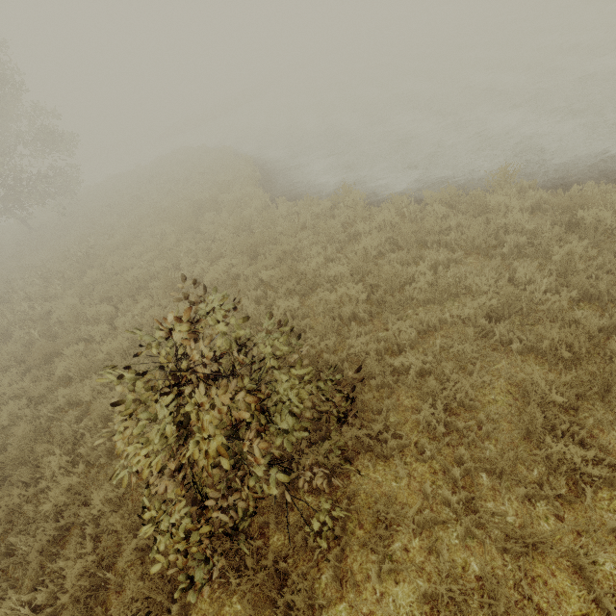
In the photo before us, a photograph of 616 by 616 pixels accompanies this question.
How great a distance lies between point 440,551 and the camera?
315 centimetres

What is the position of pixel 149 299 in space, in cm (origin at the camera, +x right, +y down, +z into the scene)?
(-432, -22, 840)

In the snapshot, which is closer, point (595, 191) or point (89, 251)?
point (595, 191)

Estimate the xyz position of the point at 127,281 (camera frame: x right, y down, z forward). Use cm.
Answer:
(-583, -85, 995)

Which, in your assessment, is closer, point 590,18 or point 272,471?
point 272,471

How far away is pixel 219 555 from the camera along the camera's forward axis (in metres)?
3.17

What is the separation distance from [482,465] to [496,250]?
4016 mm

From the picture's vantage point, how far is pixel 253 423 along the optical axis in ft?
9.81

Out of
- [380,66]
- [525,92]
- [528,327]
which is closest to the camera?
[528,327]

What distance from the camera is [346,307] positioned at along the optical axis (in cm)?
581

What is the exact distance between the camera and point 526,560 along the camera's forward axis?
2.92m

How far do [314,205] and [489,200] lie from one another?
15.1 feet

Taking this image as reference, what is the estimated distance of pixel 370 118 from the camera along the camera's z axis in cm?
1703

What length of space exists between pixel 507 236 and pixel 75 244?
17306 mm

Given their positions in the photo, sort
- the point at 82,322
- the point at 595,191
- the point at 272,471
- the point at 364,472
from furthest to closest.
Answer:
1. the point at 82,322
2. the point at 595,191
3. the point at 364,472
4. the point at 272,471

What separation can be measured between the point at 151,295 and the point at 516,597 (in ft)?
31.8

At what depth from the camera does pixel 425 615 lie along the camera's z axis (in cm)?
287

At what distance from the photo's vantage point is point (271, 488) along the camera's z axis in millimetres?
2652

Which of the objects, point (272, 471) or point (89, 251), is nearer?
point (272, 471)

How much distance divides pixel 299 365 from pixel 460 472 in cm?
222

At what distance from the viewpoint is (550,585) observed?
2.76 meters

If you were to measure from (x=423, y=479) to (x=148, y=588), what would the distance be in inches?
128

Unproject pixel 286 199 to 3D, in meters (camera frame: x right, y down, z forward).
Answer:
(-0.83, -4.14, 11.77)
